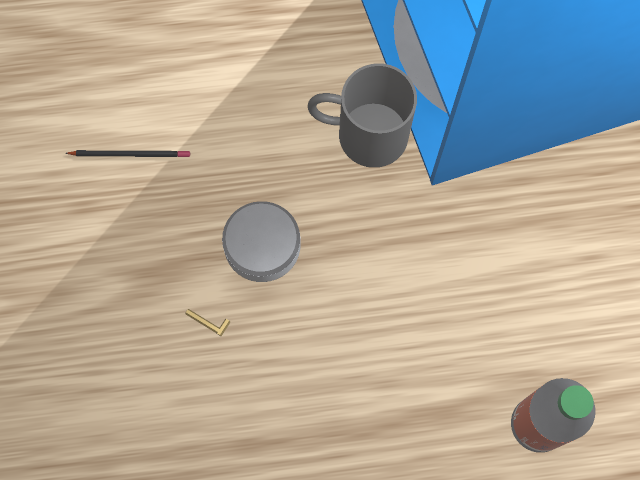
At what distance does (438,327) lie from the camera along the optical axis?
118.5cm

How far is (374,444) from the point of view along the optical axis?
3.770ft

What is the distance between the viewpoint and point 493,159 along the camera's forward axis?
121.3 centimetres

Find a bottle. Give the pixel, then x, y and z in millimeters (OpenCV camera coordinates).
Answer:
(553, 415), at (219, 164, 1015)

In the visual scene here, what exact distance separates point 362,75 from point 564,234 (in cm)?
28.9

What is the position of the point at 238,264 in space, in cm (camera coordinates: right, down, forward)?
(-8.8, 2.6, 116.7)

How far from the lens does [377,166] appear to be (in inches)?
48.56

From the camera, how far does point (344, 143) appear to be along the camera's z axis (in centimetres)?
121.8

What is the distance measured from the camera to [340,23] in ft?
4.224

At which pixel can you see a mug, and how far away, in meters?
(373, 109), 1.252 meters

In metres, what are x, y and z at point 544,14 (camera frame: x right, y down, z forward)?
(0.182, -0.183, 0.879)

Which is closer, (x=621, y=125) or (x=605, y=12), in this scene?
(x=605, y=12)

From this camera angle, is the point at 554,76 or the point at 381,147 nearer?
the point at 554,76

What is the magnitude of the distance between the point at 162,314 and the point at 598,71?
20.62 inches

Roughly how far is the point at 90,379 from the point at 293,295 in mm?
237

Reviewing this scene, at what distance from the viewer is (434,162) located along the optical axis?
1.231 meters

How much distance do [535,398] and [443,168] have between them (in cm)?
28.0

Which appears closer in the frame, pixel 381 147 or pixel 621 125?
pixel 381 147

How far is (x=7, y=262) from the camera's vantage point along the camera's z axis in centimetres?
120.2
